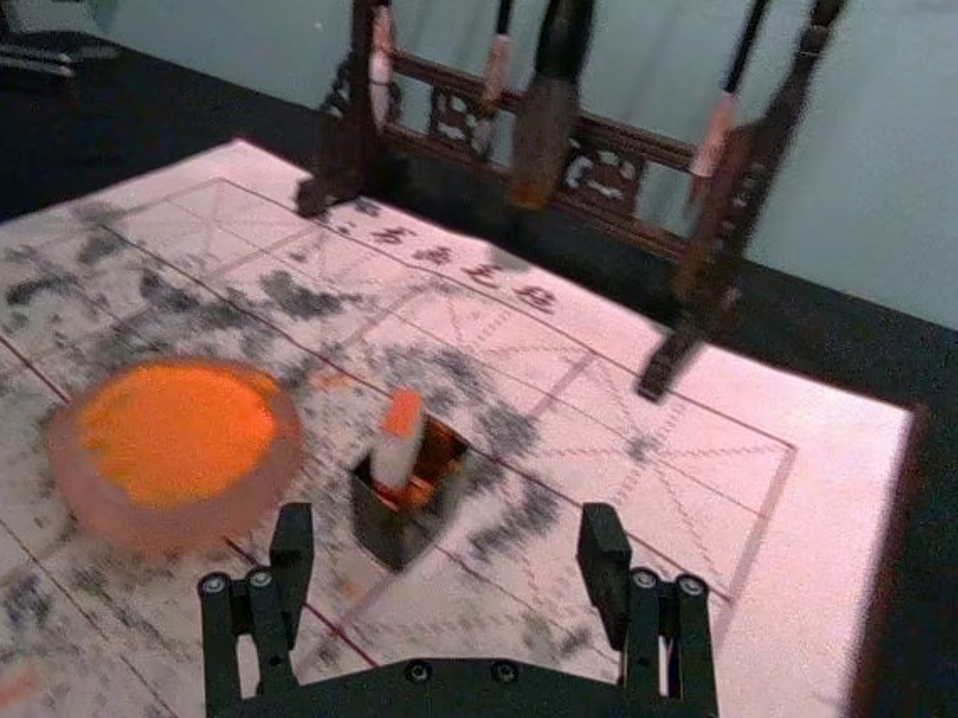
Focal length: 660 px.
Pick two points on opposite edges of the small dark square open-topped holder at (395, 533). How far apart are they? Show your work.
Physical size: about 5.3 cm
Opposite edges: (357, 539), (460, 437)
Size in pixels = sqrt((460 - 357)^2 + (539 - 437)^2) = 145 px
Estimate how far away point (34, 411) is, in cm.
28.8
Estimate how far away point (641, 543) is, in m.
0.25
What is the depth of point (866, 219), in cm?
39.0
